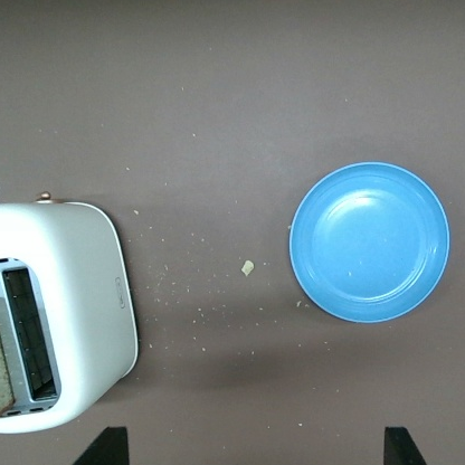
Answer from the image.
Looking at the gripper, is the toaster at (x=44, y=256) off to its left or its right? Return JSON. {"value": "left"}
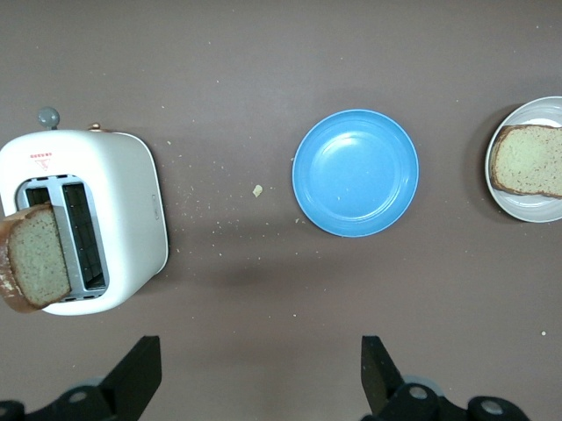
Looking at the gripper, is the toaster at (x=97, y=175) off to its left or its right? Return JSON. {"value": "left"}
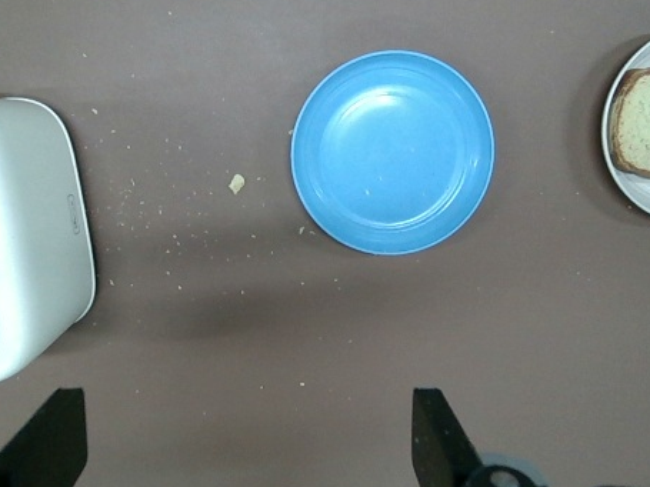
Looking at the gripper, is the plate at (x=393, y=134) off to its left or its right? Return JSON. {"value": "right"}
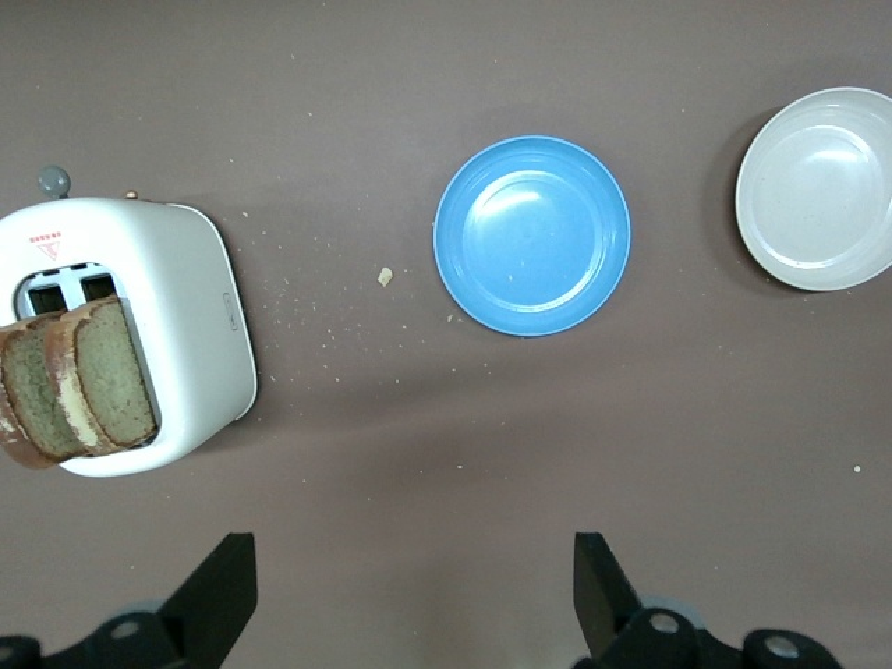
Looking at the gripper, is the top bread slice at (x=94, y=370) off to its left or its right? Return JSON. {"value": "left"}
